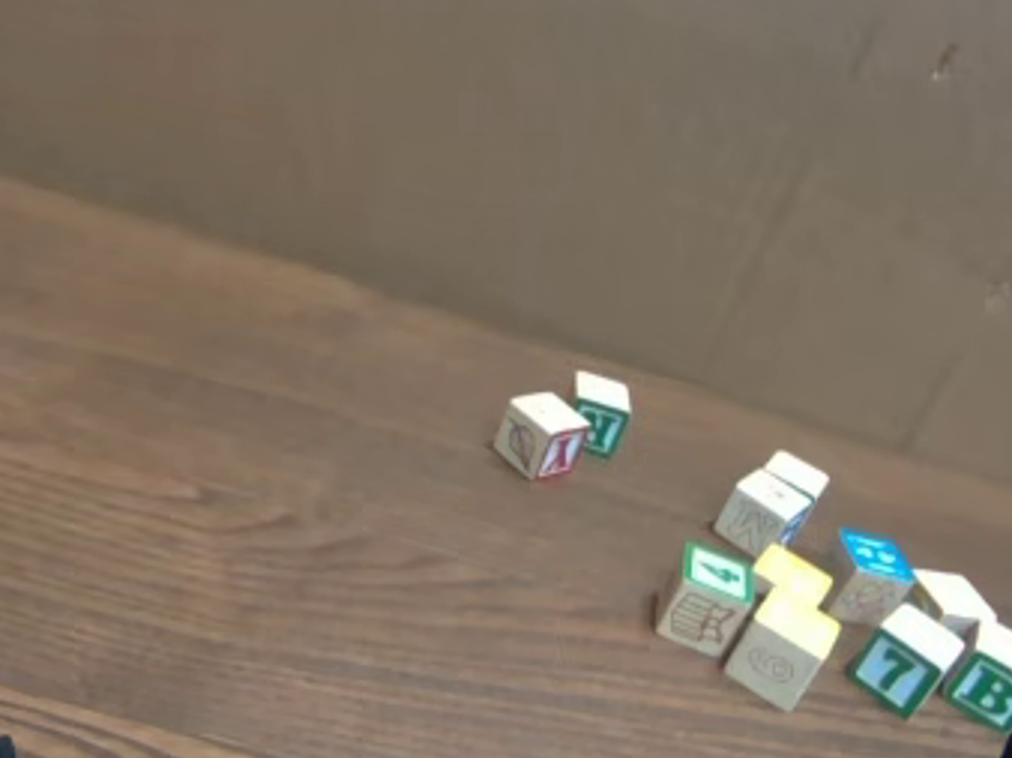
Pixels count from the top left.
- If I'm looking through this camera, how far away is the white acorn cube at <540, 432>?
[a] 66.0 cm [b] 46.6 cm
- b
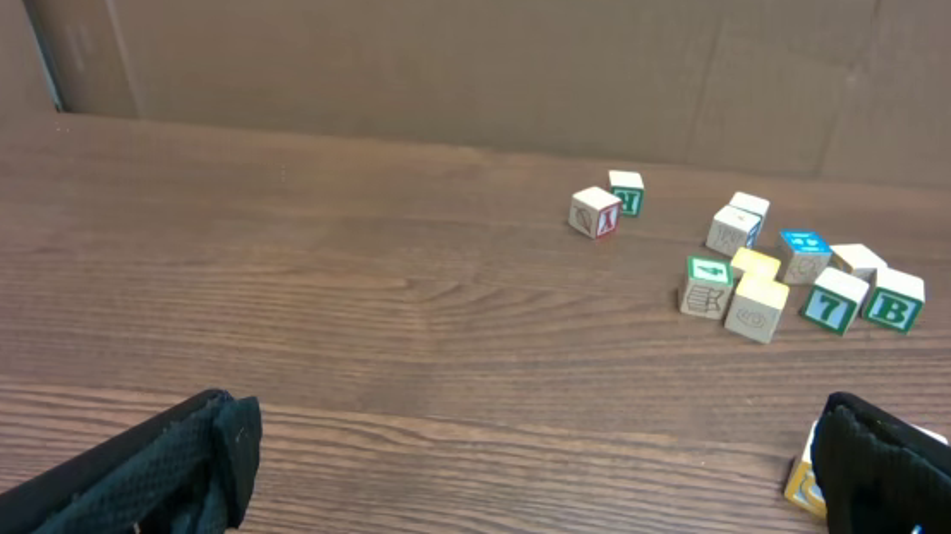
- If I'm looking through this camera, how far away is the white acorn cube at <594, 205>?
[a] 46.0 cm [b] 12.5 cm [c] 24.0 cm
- a
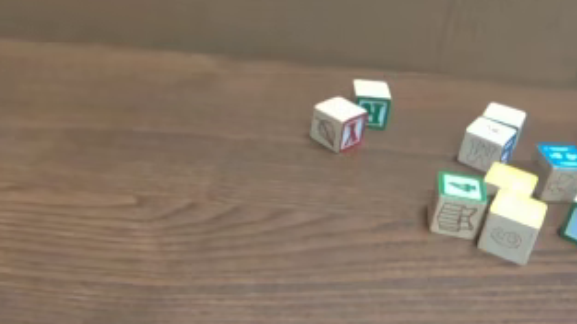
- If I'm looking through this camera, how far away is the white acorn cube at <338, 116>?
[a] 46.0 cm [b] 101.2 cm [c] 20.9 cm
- a
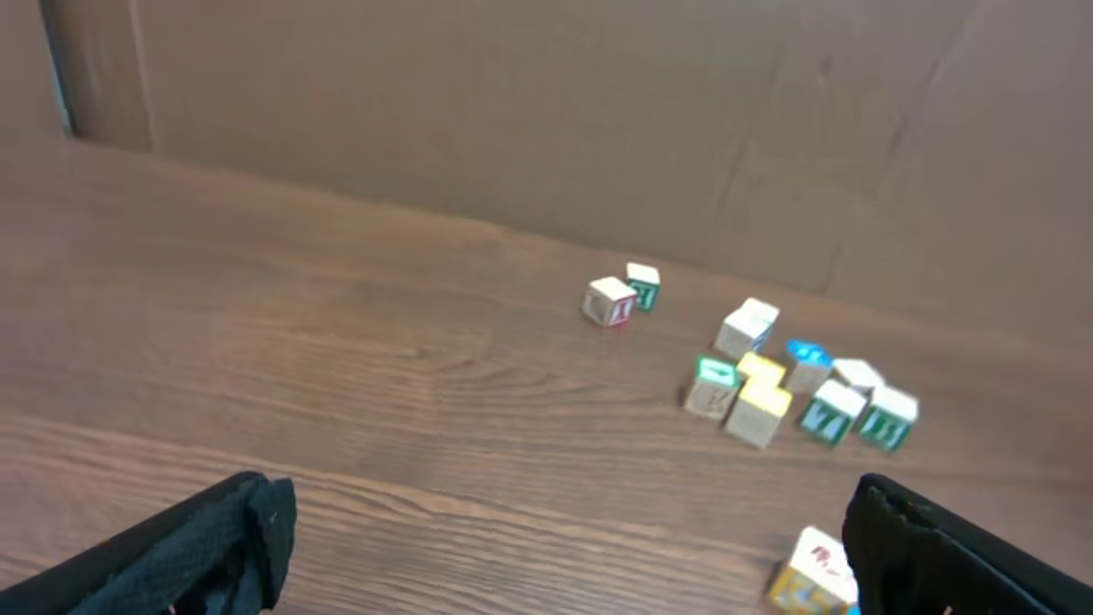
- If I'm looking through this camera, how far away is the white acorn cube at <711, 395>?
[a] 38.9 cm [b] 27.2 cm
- a
